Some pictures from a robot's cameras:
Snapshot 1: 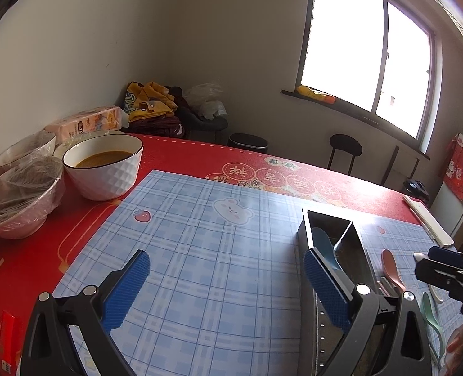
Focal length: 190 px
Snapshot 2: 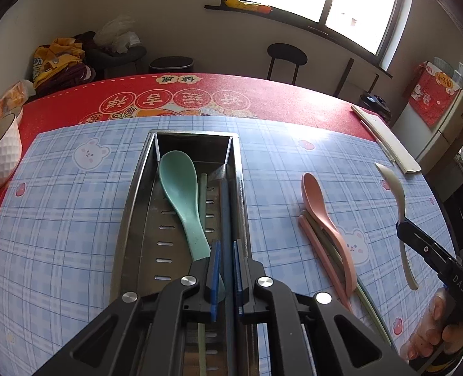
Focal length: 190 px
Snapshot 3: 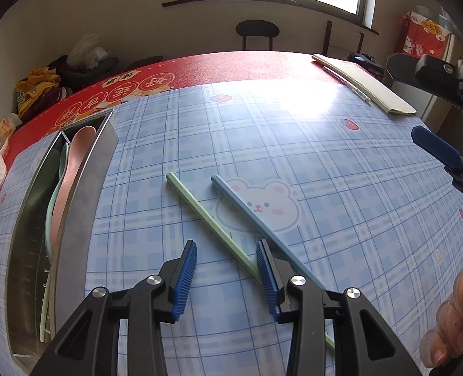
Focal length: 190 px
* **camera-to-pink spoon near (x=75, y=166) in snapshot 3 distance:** 5.7 in
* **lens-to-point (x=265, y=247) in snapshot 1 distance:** 9.6 in
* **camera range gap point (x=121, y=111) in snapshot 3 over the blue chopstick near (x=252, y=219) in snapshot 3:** 4.2 in
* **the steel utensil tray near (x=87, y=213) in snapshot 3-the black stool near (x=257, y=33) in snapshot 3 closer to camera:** the steel utensil tray
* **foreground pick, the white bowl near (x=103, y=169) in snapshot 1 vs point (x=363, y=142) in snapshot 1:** the white bowl near (x=103, y=169) in snapshot 1
